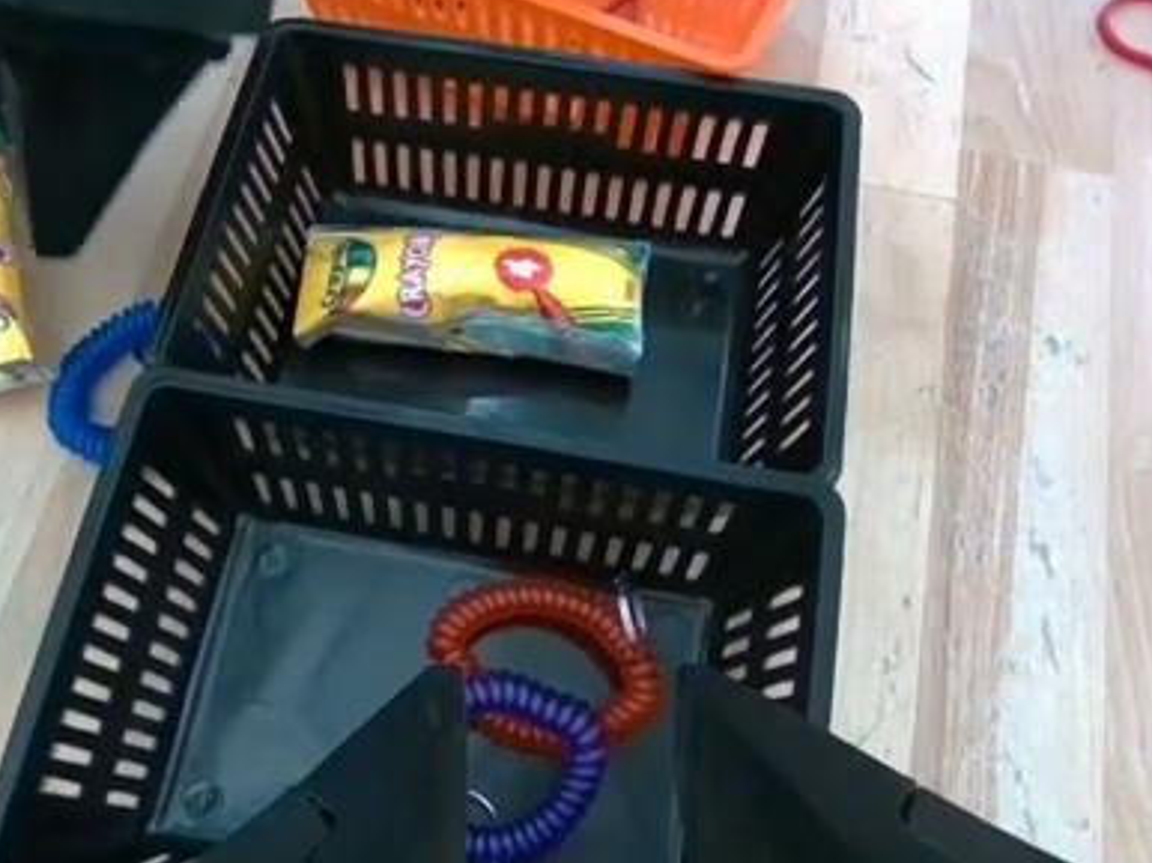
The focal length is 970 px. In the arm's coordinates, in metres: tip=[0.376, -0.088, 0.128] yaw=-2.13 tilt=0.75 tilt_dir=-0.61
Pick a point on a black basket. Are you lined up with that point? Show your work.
Black basket: pixel (108, 685)
Spot straight below the gripper: (497, 820)
Gap right in the image ≈ -0.086 m
Gap up in the image ≈ 0.025 m
Image right, in the arm's axes = (cos(yaw), sin(yaw)) = (cos(-2.13), sin(-2.13)) = (-0.531, -0.848)
Image up, in the arm's axes = (-sin(yaw), cos(yaw)) = (0.848, -0.531)
Move = gap right * image right + gap up * image up = -0.086 * (-0.531, -0.848) + 0.025 * (0.848, -0.531) = (0.067, 0.060) m
Target = tip + move = (0.376, -0.088) + (0.067, 0.060) = (0.443, -0.028) m
Distance to move = sqrt(0.067^2 + 0.060^2) = 0.090 m
Lined up (within 0.02 m)? 0.090 >= 0.02, so no
